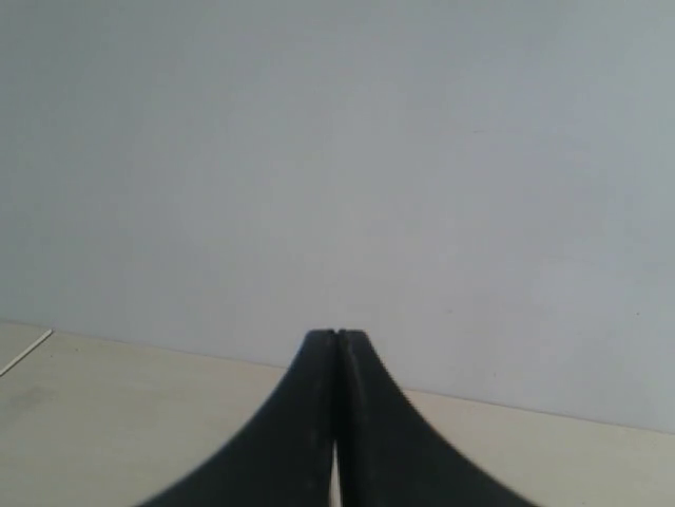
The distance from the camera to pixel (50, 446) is 0.52 metres.
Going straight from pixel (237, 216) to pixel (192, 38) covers 0.21 metres.
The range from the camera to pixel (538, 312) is 0.66 metres.
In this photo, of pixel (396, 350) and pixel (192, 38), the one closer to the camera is pixel (192, 38).
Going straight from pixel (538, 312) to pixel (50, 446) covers 0.57 metres.
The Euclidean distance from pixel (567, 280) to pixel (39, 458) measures 0.61 metres.
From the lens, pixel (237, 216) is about 0.64 metres away.
